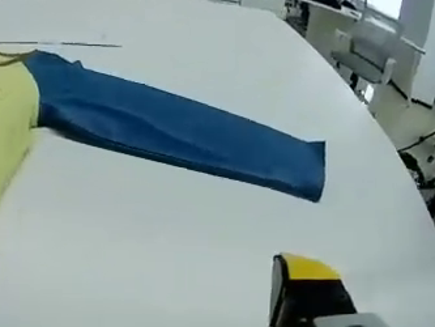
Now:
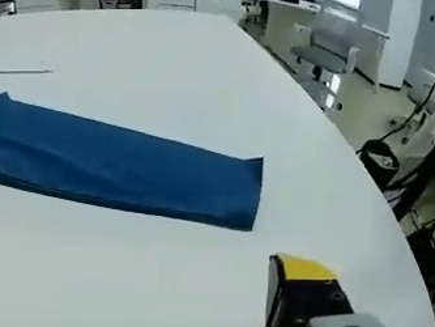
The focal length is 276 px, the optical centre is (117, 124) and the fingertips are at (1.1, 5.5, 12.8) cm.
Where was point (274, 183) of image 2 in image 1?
[334, 165]
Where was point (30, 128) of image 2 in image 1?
[109, 95]
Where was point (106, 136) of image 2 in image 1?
[182, 108]
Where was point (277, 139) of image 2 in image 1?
[333, 128]
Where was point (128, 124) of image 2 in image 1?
[201, 99]
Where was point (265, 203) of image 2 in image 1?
[329, 181]
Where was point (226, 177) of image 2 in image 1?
[294, 154]
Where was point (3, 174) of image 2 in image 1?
[88, 134]
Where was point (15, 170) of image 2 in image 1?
[100, 131]
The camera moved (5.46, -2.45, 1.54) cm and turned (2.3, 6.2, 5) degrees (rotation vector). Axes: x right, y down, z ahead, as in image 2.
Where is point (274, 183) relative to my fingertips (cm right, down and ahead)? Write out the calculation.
Match in image 1: (334, 165)
Lens distortion: too large to triangulate
Depth ~ 23.6 cm
Right of the camera ~ 15.4 cm
Down from the camera ~ 5.8 cm
Offset = (right, down, depth) - fingertips = (15.4, 5.8, 23.6) - (1.1, 5.5, 12.8) = (14.3, 0.3, 10.8) cm
Would closing now pinch that exact spot? no
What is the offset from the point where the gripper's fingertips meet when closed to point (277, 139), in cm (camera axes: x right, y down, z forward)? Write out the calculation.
Match in image 1: (333, 128)
Lens distortion: too large to triangulate
Depth ~ 29.7 cm
Right of the camera ~ 19.5 cm
Down from the camera ~ 1.8 cm
Offset = (right, down, depth) - fingertips = (19.5, 1.8, 29.7) - (1.1, 5.5, 12.8) = (18.4, -3.7, 16.9) cm
Would closing now pinch that exact spot? no
